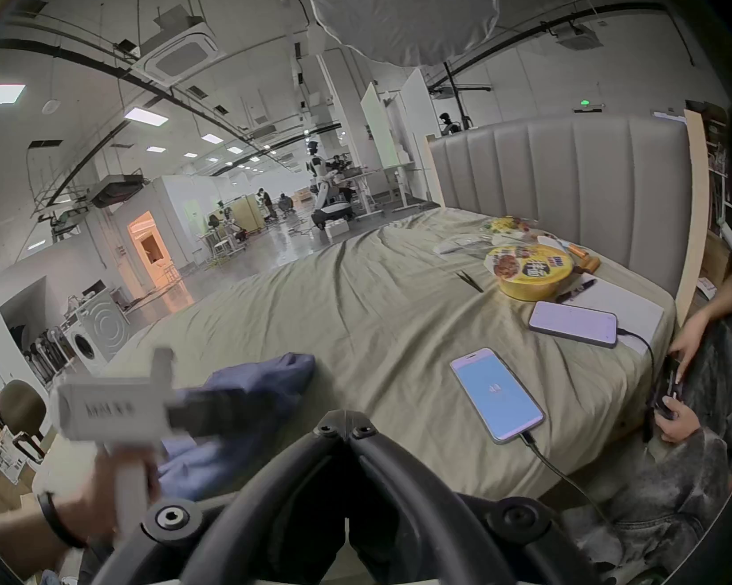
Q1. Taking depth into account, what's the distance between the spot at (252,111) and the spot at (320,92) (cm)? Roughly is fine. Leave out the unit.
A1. 213

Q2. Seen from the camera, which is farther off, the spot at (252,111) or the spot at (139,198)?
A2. spot at (252,111)

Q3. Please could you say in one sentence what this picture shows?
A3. A gripper's view over a bed holding phones, a yellow food bowl and a crumpled blue cloth, with people's hands at either side and a large workshop-like room behind.

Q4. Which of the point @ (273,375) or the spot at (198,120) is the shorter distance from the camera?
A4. point @ (273,375)

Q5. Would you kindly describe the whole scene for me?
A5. A bed with a rumpled greenish sheet and a grey padded headboard stands in a large, bright indoor space with ceiling lights and equipment in the background. On the bed are a crumpled blue cloth, two phones with cables attached, a yellow food bowl and some small items. Dark gripper jaws show at the bottom, a hand holds a blurry white and black device on the left, and another person's hands are visible on the right.

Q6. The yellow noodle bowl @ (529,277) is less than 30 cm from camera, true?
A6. No

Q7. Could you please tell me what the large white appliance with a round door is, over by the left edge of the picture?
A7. A front-loading washing machine

